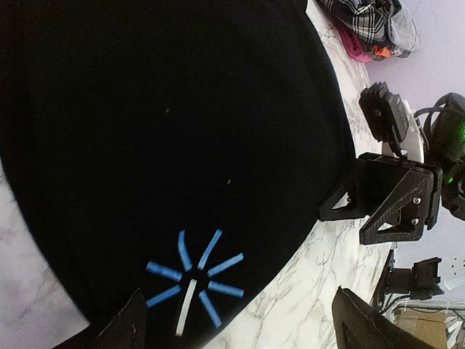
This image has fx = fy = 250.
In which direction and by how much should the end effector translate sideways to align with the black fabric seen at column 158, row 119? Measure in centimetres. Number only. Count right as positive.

-4.0

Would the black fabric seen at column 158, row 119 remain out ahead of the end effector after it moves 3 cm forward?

Yes

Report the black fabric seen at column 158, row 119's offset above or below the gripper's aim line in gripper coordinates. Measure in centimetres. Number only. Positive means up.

6.6

